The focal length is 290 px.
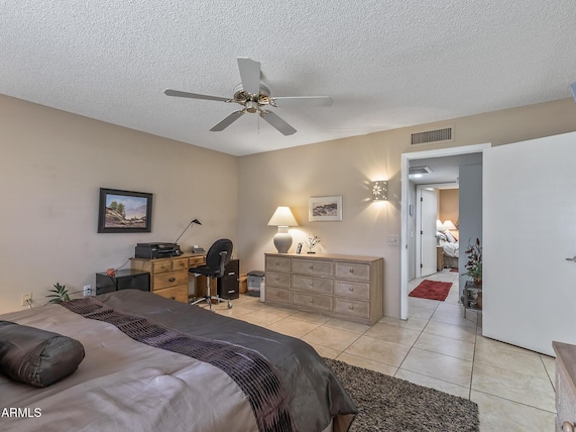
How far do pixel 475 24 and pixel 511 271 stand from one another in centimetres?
243

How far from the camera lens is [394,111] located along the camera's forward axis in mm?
3292

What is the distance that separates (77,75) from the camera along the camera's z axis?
2.56m

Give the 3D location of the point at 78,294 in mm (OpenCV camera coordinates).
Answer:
(-2532, 946, 3496)

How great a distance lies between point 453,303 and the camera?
4553 mm

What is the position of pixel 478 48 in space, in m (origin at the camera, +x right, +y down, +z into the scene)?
(1.43, -1.25, 2.11)

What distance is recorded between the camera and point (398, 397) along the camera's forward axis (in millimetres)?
2066

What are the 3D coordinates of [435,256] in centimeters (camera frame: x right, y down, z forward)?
(376, 104, 722)

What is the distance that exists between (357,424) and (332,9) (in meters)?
2.58

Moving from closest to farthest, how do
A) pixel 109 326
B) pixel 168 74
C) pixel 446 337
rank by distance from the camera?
pixel 109 326
pixel 168 74
pixel 446 337

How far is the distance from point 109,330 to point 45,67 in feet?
7.66

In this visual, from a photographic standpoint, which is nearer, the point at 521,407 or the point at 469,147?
the point at 521,407

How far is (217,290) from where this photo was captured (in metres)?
4.77

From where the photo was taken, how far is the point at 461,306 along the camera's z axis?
4342 mm

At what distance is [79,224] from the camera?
352 cm

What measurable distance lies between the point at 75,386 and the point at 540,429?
2.56m

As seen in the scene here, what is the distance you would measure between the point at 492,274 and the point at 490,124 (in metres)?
1.71

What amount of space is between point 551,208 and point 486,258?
777mm

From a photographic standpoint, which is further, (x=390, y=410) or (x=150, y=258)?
(x=150, y=258)

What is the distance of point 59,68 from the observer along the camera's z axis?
2453 millimetres

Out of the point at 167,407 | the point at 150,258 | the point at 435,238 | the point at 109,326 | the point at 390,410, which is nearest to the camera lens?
the point at 167,407

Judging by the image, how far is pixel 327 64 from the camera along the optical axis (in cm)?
234

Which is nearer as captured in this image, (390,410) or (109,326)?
(109,326)
